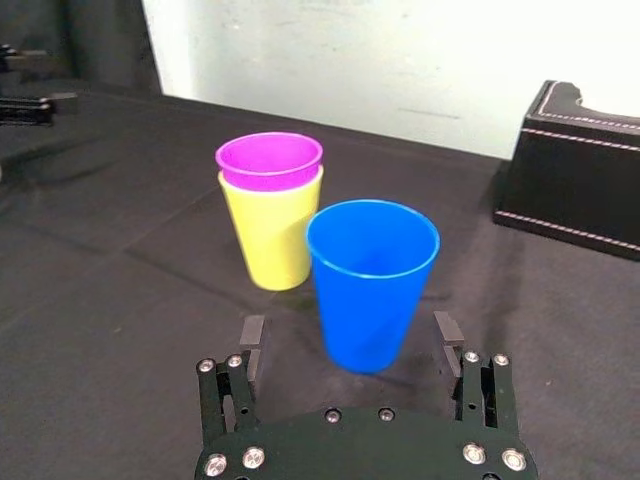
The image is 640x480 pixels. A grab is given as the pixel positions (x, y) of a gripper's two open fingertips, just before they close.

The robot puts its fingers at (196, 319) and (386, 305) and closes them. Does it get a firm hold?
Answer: No

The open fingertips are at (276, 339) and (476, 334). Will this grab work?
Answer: No

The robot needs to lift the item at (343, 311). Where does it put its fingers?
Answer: [[288, 272], [450, 287]]

